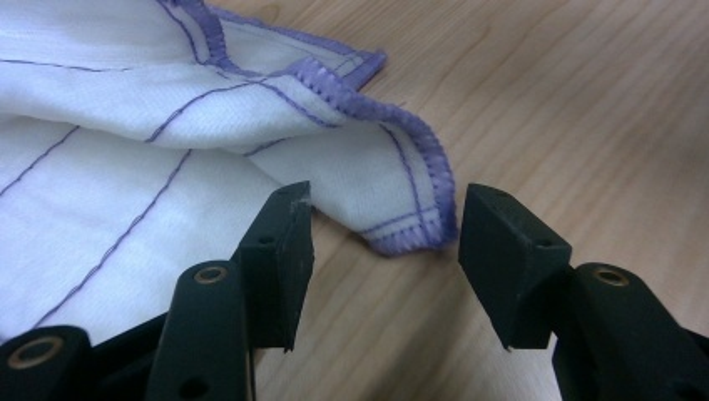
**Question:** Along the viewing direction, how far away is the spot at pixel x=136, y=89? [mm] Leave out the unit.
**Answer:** 89

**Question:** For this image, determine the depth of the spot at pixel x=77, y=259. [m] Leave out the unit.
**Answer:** 0.11

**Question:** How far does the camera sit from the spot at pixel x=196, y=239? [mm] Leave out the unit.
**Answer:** 107

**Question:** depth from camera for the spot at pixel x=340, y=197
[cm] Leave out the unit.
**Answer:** 10

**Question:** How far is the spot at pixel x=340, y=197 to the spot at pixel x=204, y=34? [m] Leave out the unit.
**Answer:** 0.11

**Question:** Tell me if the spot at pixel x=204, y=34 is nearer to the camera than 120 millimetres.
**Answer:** no

